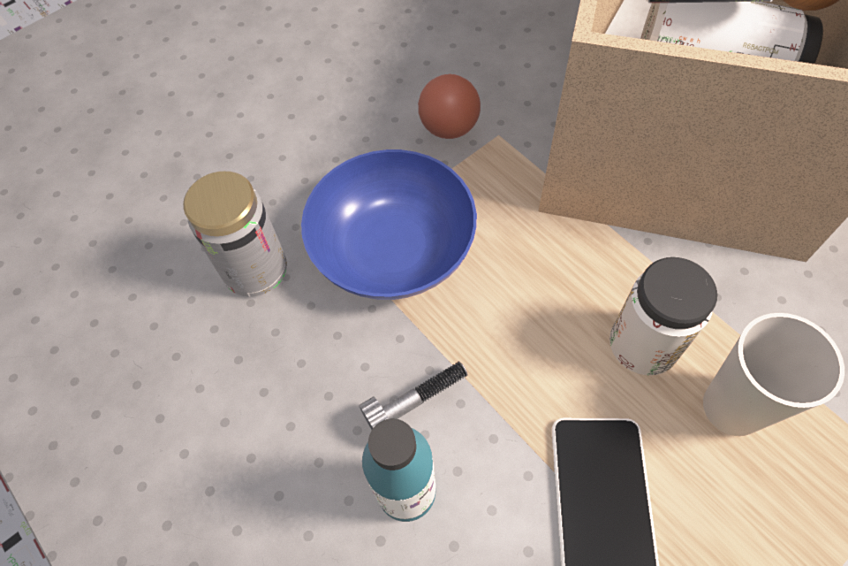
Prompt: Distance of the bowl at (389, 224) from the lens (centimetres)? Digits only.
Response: 67.8

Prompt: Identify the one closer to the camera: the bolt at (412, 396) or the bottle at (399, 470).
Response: bottle

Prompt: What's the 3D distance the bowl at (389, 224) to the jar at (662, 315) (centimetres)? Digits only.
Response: 29.0

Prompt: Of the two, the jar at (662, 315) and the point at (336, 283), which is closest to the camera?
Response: jar at (662, 315)

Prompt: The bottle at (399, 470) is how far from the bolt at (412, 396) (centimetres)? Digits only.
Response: 13.8

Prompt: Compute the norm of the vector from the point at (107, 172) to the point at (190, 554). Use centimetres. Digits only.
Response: 42.0

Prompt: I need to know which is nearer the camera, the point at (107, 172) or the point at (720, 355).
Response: point at (720, 355)

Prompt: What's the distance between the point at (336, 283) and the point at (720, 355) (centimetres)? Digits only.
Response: 35.2

